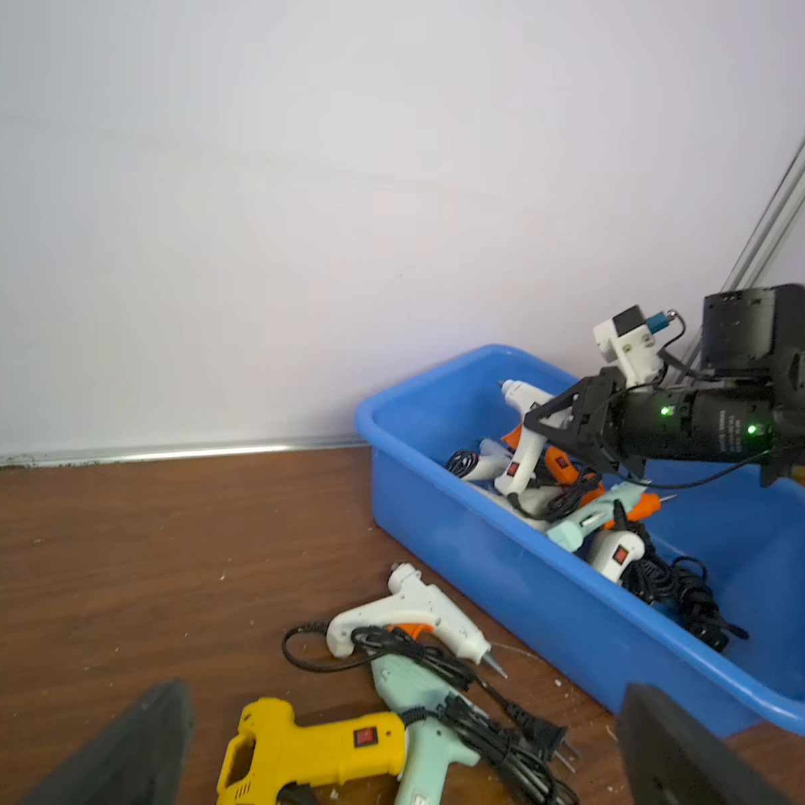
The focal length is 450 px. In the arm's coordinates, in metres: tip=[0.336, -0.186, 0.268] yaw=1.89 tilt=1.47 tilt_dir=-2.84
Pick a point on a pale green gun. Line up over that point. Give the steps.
Pale green gun: at (597, 511)
Spot straight below the gripper: below the image
Gap right in the image: about 0.222 m
Gap up in the image: about 0.265 m
Image right, in the arm's axes = (cos(yaw), sin(yaw)) = (cos(1.89), sin(1.89)) = (-0.314, 0.949)
Image up, in the arm's axes = (-sin(yaw), cos(yaw)) = (-0.949, -0.314)
Move = gap right * image right + gap up * image up = 0.222 * (-0.314, 0.949) + 0.265 * (-0.949, -0.314) = (-0.321, 0.127) m
New position = tip + move = (0.336, -0.186) + (-0.321, 0.127) = (0.015, -0.059) m
Distance to move = sqrt((-0.321)^2 + 0.127^2) = 0.345 m
Already lined up (within 0.02 m)? 0.345 >= 0.02, so no
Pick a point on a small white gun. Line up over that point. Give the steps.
Small white gun: at (614, 555)
Spot straight below the gripper: below the image
Gap right in the image: about 0.223 m
Gap up in the image: about 0.220 m
Image right, in the arm's axes = (cos(yaw), sin(yaw)) = (cos(1.89), sin(1.89)) = (-0.314, 0.949)
Image up, in the arm's axes = (-sin(yaw), cos(yaw)) = (-0.949, -0.314)
Move = gap right * image right + gap up * image up = 0.223 * (-0.314, 0.949) + 0.220 * (-0.949, -0.314) = (-0.279, 0.143) m
New position = tip + move = (0.336, -0.186) + (-0.279, 0.143) = (0.057, -0.043) m
Distance to move = sqrt((-0.279)^2 + 0.143^2) = 0.314 m
Already lined up (within 0.02 m)? 0.314 >= 0.02, so no
